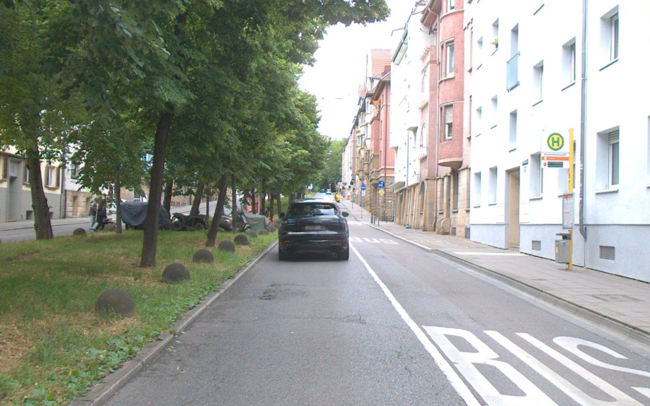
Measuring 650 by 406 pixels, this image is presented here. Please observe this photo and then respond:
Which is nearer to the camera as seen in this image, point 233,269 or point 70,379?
point 70,379

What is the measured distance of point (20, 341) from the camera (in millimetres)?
6904

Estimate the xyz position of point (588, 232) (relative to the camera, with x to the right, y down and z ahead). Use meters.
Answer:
(6.78, 0.72, 18.26)

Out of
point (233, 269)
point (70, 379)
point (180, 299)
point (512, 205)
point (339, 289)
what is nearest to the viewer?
point (70, 379)

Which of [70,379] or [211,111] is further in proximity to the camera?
[211,111]

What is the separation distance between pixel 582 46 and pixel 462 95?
708 inches

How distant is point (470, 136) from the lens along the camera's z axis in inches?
1364

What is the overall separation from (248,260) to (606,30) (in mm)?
10542

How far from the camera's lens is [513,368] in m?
7.05

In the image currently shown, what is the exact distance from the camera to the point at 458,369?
22.1 feet

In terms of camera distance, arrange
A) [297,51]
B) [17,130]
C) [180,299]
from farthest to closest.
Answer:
1. [297,51]
2. [17,130]
3. [180,299]

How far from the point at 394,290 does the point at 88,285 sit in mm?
5280

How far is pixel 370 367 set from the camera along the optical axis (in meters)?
6.87

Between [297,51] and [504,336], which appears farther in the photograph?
[297,51]

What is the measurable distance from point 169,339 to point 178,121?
7813 mm

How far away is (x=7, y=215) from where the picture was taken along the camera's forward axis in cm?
4254

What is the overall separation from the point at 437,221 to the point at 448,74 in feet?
26.9

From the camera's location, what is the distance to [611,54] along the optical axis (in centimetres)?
1764

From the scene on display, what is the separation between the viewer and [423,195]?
4760 centimetres

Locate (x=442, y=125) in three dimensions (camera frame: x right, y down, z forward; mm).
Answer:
(6364, -3994, 38594)

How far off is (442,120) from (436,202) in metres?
7.62

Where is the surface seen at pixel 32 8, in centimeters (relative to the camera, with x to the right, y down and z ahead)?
(-496, -315, 1229)

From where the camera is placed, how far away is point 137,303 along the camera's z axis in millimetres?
9410
